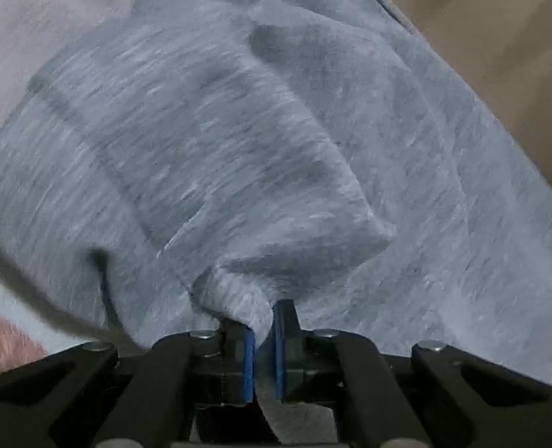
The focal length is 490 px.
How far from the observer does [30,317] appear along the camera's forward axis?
16.8 cm

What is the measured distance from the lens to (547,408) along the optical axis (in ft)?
0.221

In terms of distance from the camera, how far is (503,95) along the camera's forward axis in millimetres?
356

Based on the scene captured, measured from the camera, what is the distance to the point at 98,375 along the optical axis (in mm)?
84

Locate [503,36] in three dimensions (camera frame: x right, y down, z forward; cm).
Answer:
(17.4, -14.0, 32.0)

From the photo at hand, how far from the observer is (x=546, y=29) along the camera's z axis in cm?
29.7

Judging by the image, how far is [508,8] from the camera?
0.990ft

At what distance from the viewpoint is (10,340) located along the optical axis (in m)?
0.163

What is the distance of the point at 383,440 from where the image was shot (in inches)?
2.55

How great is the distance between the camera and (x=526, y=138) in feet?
1.215
